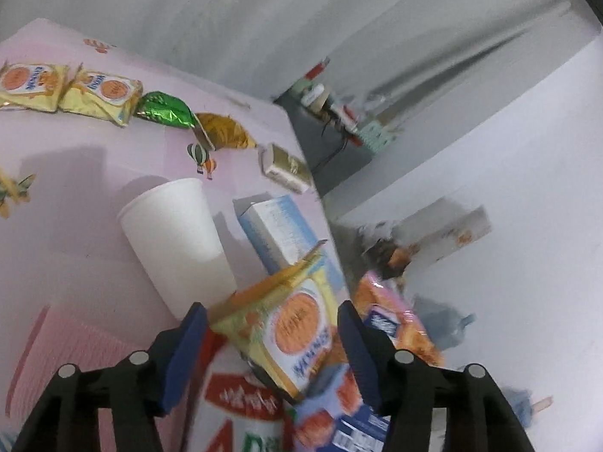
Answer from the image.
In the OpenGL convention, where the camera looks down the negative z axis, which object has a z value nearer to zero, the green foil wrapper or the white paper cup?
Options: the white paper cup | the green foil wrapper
the white paper cup

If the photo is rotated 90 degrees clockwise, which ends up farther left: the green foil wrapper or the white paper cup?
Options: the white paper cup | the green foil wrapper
the white paper cup

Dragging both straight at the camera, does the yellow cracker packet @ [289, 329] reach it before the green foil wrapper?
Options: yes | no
yes

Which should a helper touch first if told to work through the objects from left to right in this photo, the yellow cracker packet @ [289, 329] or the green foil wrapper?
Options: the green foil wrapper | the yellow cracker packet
the green foil wrapper

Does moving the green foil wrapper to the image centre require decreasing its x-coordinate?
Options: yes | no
no

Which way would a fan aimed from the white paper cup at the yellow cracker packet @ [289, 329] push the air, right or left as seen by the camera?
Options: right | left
right

